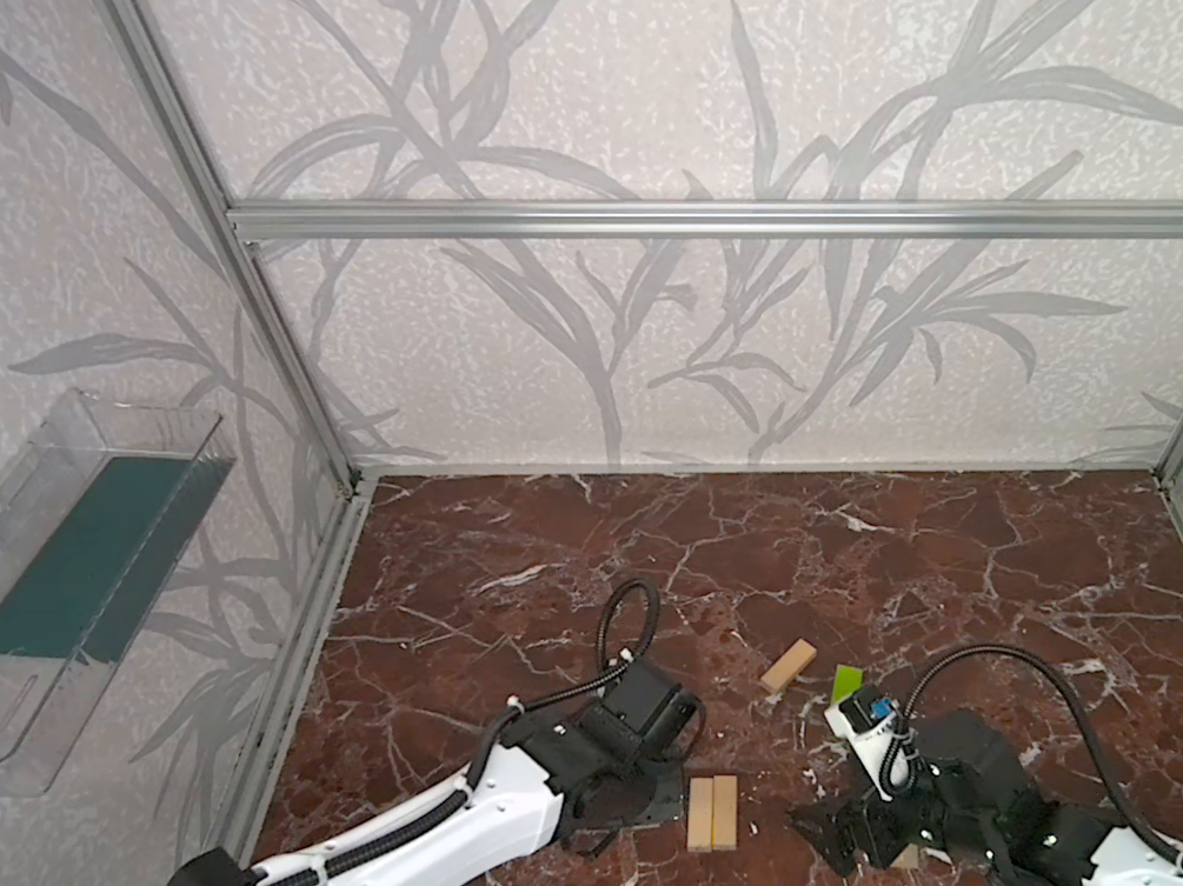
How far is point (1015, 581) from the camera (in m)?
1.121
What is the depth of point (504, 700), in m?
1.012
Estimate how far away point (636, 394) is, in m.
1.188
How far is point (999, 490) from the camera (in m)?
1.226
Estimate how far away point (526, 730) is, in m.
0.603
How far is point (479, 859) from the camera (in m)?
0.532
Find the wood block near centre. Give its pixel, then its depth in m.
(724, 793), 0.923 m
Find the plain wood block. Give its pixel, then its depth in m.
(699, 795), 0.917 m
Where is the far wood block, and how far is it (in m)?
(791, 659), 1.033 m
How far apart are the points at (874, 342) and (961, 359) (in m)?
0.122
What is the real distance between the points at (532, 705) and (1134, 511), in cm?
92.4
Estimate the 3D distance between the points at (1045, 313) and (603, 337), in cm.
56.5
